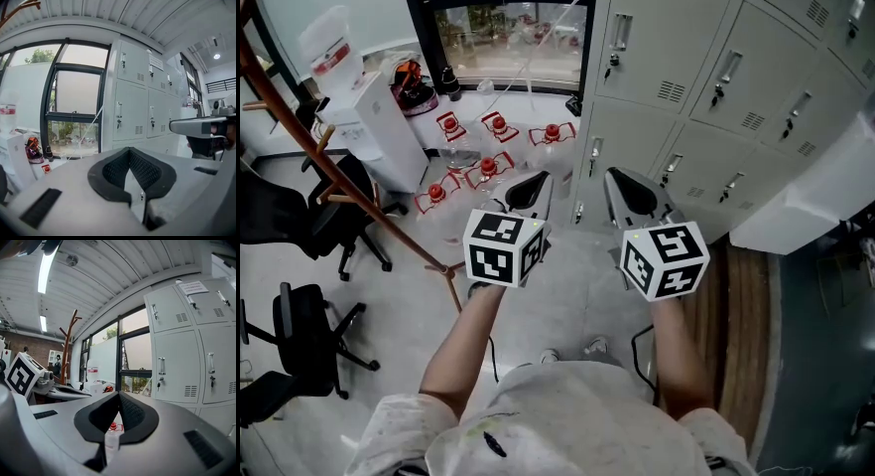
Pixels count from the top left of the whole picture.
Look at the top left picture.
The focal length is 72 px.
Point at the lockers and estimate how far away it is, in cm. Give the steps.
Position in the image: (132, 100)
Edge pixels: (129, 139), (132, 83)
Span in the image = sqrt((132 - 129)^2 + (139 - 83)^2) = 56 px
Real span: about 43.7 cm
Depth = focal length * real span / span in the image = 72 * 43.7 / 56 = 56.2 cm
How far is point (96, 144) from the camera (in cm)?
120.6
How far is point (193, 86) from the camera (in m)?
2.998
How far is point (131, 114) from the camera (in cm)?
53.8
